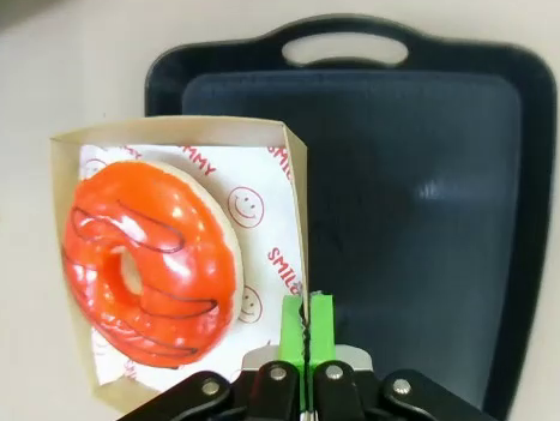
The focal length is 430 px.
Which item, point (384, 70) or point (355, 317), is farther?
point (355, 317)

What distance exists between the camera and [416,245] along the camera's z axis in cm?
30.0

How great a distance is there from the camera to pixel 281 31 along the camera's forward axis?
26.7 cm

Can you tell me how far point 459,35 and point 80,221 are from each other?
262 mm

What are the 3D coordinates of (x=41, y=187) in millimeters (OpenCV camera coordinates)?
(-231, -21, 377)

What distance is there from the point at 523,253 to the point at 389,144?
12.5 cm

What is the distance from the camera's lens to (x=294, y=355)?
0.380ft

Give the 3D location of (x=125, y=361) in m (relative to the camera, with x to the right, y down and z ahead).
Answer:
(-0.080, 0.078, 0.206)

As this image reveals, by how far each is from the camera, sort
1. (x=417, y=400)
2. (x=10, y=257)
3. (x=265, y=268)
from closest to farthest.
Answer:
1. (x=417, y=400)
2. (x=265, y=268)
3. (x=10, y=257)

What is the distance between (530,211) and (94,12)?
0.384m

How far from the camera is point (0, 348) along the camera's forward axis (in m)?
0.451

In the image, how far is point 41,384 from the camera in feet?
1.455

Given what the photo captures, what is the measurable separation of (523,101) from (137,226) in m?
0.258

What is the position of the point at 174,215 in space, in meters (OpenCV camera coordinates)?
(-0.038, 0.002, 0.152)

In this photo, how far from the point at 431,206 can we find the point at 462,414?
225 mm

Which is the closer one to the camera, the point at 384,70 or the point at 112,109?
the point at 384,70

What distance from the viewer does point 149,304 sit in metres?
0.159

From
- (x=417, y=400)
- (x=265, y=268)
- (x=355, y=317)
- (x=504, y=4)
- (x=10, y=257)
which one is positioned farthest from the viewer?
(x=10, y=257)

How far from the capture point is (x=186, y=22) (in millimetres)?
312

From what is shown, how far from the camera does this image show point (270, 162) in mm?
174

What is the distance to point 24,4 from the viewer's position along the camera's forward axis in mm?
346

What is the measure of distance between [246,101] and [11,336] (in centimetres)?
39.9

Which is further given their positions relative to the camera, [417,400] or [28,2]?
[28,2]
